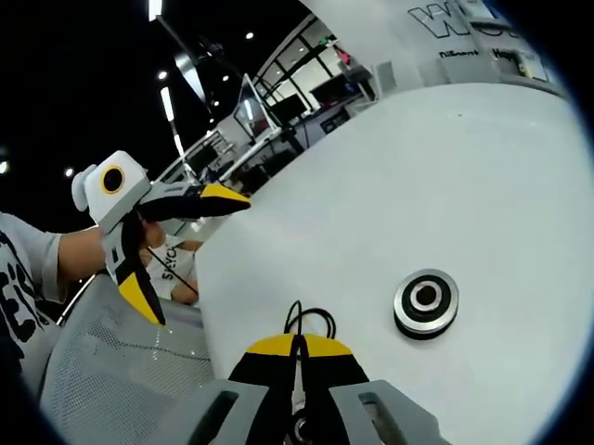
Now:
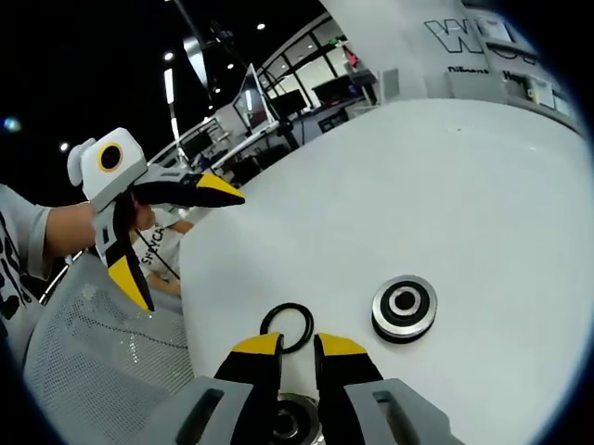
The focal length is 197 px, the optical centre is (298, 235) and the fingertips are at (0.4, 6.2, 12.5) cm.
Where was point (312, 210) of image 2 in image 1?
[322, 212]
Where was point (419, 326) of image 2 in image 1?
[441, 320]
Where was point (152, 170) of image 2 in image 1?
[156, 187]
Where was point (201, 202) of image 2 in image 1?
[208, 212]
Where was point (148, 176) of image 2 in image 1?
[152, 194]
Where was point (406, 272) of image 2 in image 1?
[424, 266]
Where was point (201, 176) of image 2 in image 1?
[205, 187]
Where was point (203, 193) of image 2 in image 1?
[209, 203]
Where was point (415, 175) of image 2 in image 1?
[421, 166]
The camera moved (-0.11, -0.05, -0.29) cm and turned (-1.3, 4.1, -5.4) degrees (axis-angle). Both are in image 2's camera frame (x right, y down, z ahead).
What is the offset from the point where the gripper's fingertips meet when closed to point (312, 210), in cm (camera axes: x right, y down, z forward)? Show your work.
In image 1: (322, 212)
Lens distortion: small
Without the rotation = (322, 212) rotated by (1.3, -4.1, 5.4) degrees = (310, 209)
Shift in x = 310 - 312 = -2 px, too small to triangulate
Depth ≈ 26.6 cm
Right of the camera = (x - centre x) · depth / focal length = (312 - 298) · 26.6 / 197 = 1.9 cm
Down from the camera = (y - centre y) · depth / focal length = (210 - 235) · 26.6 / 197 = -3.4 cm
From the fingertips = (right, down, depth) - fingertips = (1.9, -3.4, 26.6) - (0.4, 6.2, 12.5) = (1.5, -9.6, 14.1) cm
Would closing now pinch that exact spot? no
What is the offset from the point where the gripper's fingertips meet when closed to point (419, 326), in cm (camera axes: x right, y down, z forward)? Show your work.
In image 1: (441, 320)
Lens distortion: too large to triangulate
Depth ≈ 8.6 cm
Right of the camera ≈ 6.7 cm
Down from the camera ≈ 5.1 cm
From the fingertips = (right, down, depth) - fingertips = (6.7, 5.1, 8.6) - (0.4, 6.2, 12.5) = (6.3, -1.1, -3.9) cm
Would closing now pinch that exact spot? no
